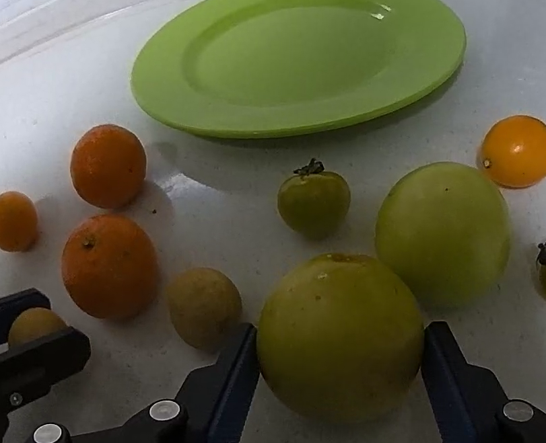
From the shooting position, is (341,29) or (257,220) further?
(341,29)

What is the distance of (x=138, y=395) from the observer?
14.5cm

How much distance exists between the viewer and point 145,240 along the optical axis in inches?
6.36

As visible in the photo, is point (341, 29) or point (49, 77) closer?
point (341, 29)

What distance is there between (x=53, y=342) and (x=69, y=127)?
19.4 centimetres

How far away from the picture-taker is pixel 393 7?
0.891 ft

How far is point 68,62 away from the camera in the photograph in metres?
0.351

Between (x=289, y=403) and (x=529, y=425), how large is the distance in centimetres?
6.4

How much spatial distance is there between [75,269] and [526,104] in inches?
9.72

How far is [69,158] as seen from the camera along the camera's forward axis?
24.8cm

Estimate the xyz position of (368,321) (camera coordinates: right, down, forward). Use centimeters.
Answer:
(2.3, 2.5, 9.7)

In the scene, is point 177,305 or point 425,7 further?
point 425,7

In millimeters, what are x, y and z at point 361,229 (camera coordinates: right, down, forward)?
(37, 3, 172)

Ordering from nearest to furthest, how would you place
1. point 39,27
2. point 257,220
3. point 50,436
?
1. point 50,436
2. point 257,220
3. point 39,27

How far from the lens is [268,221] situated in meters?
0.185

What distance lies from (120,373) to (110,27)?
370 millimetres

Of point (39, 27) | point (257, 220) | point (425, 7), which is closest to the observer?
point (257, 220)

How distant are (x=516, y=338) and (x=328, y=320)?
0.082 meters

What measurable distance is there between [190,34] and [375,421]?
28.4 centimetres

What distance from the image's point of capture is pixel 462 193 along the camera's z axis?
121 millimetres

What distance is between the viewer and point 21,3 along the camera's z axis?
388 mm

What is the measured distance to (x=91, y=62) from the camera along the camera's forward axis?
33.5cm

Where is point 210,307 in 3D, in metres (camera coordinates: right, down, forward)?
(-0.022, 0.029, 0.138)
